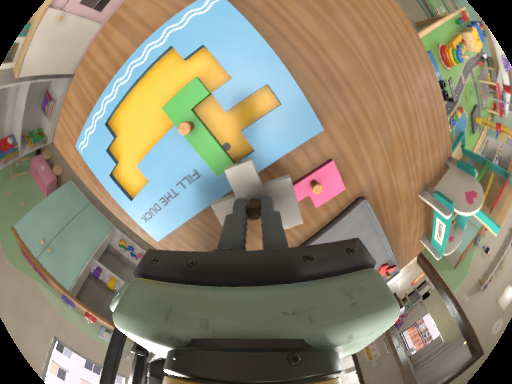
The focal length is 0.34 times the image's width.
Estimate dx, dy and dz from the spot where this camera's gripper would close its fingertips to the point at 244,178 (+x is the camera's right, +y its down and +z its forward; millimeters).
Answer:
(-9, -26, -6)

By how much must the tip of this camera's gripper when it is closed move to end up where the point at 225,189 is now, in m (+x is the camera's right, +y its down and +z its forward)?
(-0.037, -0.017, 0.055)

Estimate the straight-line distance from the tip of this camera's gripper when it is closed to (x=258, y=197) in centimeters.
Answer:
1.0

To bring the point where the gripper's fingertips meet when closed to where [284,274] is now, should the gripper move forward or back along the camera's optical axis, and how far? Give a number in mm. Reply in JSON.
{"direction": "back", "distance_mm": 103}

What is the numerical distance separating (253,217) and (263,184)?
3.5cm

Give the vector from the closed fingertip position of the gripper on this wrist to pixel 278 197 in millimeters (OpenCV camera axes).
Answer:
(24, -8, 2)

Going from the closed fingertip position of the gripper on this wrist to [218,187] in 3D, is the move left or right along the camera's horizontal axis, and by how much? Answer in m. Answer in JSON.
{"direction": "left", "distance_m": 0.046}

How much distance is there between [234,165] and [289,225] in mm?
85

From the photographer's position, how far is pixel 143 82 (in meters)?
0.15

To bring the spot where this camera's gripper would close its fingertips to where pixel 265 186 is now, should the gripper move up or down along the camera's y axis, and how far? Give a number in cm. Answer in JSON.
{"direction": "up", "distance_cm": 1.9}

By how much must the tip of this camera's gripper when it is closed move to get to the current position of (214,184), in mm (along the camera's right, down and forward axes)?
(-51, -23, 51)

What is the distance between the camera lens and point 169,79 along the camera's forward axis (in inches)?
6.11

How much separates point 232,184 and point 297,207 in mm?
68

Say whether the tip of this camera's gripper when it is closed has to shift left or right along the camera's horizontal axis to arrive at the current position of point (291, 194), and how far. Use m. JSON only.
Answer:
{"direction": "right", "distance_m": 0.036}

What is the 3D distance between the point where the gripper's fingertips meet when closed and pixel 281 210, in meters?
0.03

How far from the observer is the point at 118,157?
19.2cm

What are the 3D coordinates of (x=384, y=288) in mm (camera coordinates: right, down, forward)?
(47, 35, 43)

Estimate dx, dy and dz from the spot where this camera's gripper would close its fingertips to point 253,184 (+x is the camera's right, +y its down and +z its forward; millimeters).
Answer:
(0, -21, -4)

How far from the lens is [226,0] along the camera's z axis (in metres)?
0.11

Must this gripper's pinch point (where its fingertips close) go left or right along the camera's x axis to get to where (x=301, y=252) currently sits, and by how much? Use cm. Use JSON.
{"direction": "right", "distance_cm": 2.2}
